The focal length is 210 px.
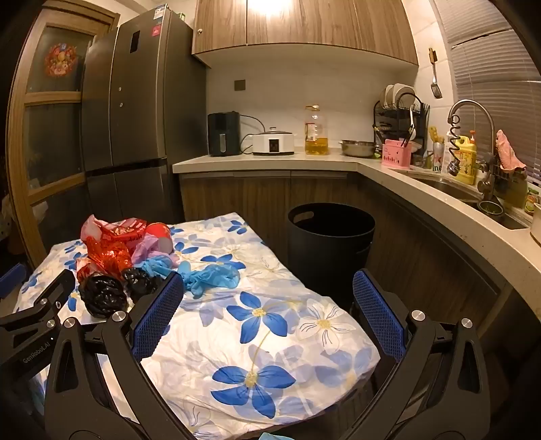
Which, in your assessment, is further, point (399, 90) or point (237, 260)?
point (399, 90)

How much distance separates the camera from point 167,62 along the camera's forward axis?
0.775 m

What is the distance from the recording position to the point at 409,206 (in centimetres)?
51.4

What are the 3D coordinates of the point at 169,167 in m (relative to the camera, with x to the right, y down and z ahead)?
(-0.529, -0.260, 1.003)

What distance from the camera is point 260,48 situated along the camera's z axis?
0.984m

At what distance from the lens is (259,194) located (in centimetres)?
105.7

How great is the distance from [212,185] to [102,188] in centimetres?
74.8

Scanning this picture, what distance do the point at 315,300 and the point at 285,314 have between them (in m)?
0.061

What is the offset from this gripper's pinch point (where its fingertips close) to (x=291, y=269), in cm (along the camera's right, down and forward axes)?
(5.8, 9.9, 37.4)

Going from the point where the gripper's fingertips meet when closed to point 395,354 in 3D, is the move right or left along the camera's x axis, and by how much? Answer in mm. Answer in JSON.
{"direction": "right", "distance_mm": 51}

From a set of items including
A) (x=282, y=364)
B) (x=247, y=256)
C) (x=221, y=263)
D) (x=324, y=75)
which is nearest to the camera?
(x=282, y=364)

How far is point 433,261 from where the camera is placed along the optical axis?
1.235 ft

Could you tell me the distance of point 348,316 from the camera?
0.967 ft

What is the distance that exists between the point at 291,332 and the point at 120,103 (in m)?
1.261

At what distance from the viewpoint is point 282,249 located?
1.166 m

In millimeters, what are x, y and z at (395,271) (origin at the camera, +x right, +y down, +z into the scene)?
(428, 187, 576)

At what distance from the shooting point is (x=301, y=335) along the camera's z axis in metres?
0.264

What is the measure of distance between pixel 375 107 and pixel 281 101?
28.95 inches

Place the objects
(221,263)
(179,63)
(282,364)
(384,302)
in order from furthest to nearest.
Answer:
(179,63) > (221,263) > (282,364) > (384,302)

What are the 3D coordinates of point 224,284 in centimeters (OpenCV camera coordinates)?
(-8.0, 12.8, 36.3)

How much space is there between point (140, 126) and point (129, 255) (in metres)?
0.821

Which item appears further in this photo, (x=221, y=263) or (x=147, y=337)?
(x=221, y=263)

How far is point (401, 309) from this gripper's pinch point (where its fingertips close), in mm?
83

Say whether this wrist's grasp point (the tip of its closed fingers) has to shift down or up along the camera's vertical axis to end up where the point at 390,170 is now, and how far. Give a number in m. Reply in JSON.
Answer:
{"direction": "up", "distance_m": 0.220}

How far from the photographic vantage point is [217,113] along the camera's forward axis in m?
1.212

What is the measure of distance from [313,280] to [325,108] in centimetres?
134.2

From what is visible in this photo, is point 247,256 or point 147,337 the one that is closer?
point 147,337
